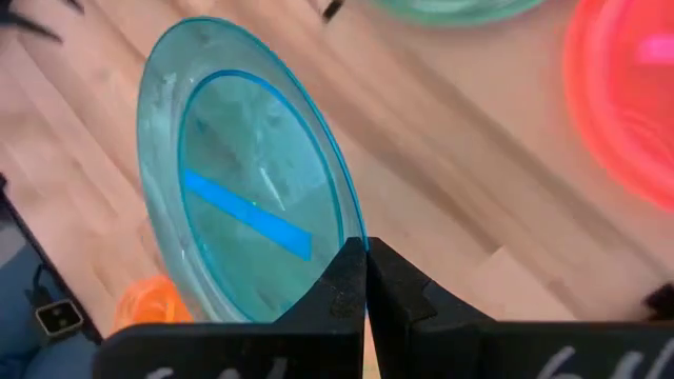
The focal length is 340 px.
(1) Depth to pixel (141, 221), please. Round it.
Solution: ~0.45 metres
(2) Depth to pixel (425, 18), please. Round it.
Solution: ~0.33 metres
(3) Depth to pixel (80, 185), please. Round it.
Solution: ~0.48 metres
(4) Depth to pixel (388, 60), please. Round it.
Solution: ~0.34 metres
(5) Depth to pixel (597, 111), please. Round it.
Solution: ~0.28 metres
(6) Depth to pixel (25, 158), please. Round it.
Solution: ~0.52 metres
